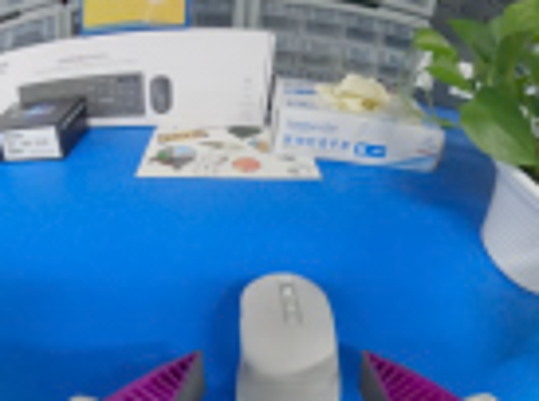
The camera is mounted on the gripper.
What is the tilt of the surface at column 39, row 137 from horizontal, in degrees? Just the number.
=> 86
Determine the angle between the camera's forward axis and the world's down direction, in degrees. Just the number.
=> 53
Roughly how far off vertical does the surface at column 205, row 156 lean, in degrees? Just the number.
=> 88
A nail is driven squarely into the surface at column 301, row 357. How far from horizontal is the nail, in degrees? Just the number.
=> 83
